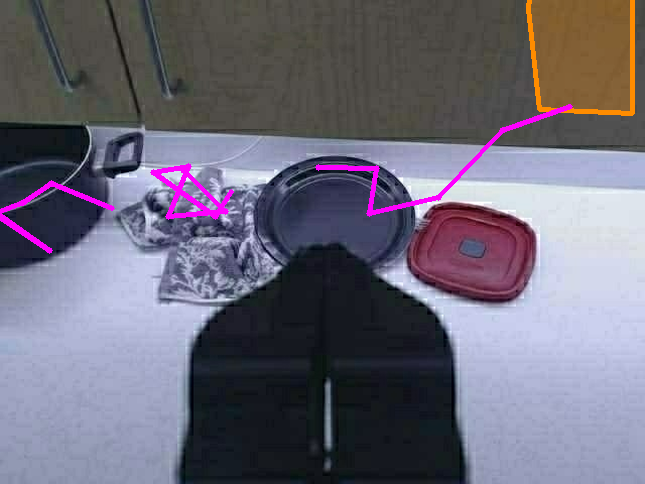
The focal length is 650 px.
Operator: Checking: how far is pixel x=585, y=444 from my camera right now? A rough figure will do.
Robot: 66 centimeters
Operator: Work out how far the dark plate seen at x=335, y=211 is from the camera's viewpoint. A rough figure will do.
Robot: 88 centimeters
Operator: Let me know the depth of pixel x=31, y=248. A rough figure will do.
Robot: 82 centimeters
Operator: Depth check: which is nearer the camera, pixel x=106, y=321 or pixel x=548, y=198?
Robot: pixel x=106, y=321
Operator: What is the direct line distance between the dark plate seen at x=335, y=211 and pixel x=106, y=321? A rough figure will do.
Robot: 32 centimeters
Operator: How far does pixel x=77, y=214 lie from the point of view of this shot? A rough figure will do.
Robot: 84 centimeters
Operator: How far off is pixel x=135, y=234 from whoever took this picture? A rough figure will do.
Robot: 86 centimeters
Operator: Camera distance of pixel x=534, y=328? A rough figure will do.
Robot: 76 centimeters
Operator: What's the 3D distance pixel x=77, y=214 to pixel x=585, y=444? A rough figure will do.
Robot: 66 centimeters
